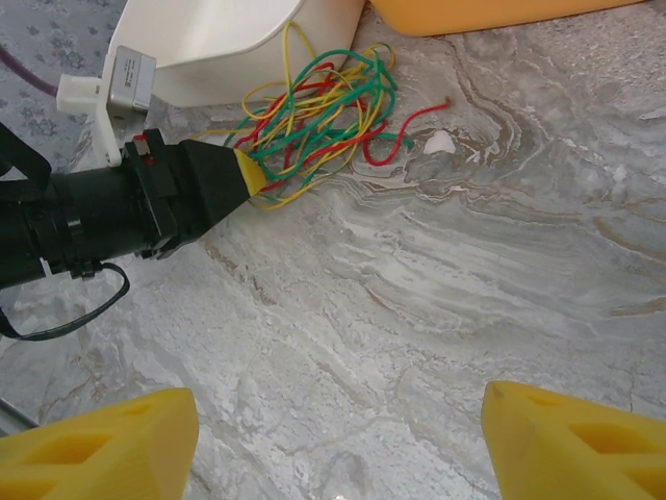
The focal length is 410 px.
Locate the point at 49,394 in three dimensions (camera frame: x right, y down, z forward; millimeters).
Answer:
(-295, 149, 416)

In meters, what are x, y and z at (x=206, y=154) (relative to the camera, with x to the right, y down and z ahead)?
(-0.083, -0.062, 0.264)

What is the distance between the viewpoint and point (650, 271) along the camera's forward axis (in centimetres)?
19.3

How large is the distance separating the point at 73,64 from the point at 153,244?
542 mm

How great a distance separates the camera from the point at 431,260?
25.1 centimetres

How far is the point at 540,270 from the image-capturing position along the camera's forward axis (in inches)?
8.58

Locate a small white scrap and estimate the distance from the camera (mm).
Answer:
(440,141), 271 mm

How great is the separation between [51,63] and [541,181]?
2.232 ft

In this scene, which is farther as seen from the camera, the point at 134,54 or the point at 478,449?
the point at 134,54

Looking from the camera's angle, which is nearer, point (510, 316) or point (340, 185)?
point (510, 316)

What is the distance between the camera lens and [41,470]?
6.0cm

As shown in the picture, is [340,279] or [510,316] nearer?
[510,316]

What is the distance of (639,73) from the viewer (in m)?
0.22

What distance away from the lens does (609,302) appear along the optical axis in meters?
0.20

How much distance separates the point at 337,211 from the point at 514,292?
0.436 feet

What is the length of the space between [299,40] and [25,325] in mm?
466

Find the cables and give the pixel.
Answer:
(322,114)

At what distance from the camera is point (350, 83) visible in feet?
1.03

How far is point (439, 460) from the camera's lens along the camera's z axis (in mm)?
215
